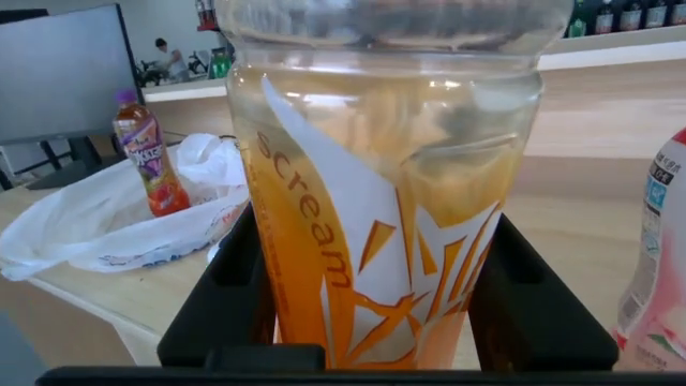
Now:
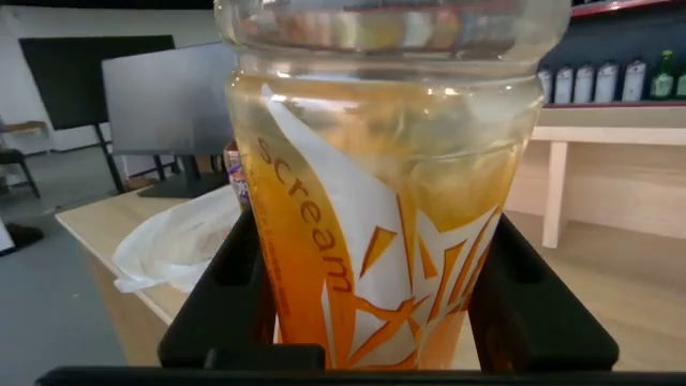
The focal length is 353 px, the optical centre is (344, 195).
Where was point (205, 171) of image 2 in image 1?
[107, 154]
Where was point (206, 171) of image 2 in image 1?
[108, 154]
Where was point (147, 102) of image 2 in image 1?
[20, 81]
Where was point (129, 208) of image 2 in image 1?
[17, 202]
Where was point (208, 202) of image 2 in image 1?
[107, 179]
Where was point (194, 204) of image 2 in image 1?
[91, 181]
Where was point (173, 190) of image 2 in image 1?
[70, 177]
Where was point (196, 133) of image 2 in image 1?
[88, 112]
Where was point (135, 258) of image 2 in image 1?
[25, 246]
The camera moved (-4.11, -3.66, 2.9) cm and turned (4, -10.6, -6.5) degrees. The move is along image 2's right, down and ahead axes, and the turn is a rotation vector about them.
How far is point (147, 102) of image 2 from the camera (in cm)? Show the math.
Match in image 1: (20, 81)
Lens distortion: small
With the camera's turn undone = (20, 81) rotated by (-4, 10.6, 6.5) degrees = (140, 93)
Shift in y = 93 - 102 = -9 px, too small to triangulate
Depth by eye ≈ 101.0 cm
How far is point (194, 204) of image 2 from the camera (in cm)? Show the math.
Match in image 1: (91, 181)
Lens distortion: small
With the camera's turn undone = (91, 181) rotated by (-4, 10.6, 6.5) degrees = (181, 184)
Shift in y = 184 - 204 = -20 px
Pixels from centre = 184 - 195 = -11 px
Depth = (focal length * move down - pixels from centre * move ahead) / shift = (353 * (-3.66) - (-11) * 2.9) / (-20) = (-1291.98 - (-31.9)) / (-20) = -1260.08 / (-20) = 63.0 cm
